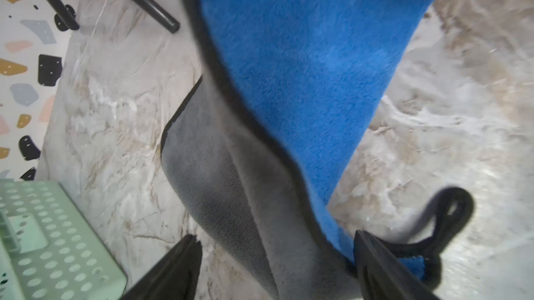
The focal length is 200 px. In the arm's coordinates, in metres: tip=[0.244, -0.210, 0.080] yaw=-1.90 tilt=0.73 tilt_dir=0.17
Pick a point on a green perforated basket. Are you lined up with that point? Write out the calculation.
Green perforated basket: pixel (57, 262)
Going straight down, the gripper lands at: (311, 210)
Offset right in the picture ≈ -0.271 m
Offset up in the picture ≈ -0.063 m
Picture right, in the arm's axes = (cos(yaw), sin(yaw)) = (cos(-1.90), sin(-1.90)) = (-0.323, -0.946)
Picture up, in the arm's axes = (-sin(yaw), cos(yaw)) = (0.946, -0.323)
Move = offset right × picture right + offset up × picture up = -0.271 × (-0.323, -0.946) + (-0.063) × (0.946, -0.323) = (0.028, 0.277) m
Goal = tip + move = (0.244, -0.210) + (0.028, 0.277) = (0.272, 0.067) m
Distance to move = √(0.028² + 0.277²) = 0.278 m
Lined up (within 0.02 m)? 0.278 ≥ 0.02, so no
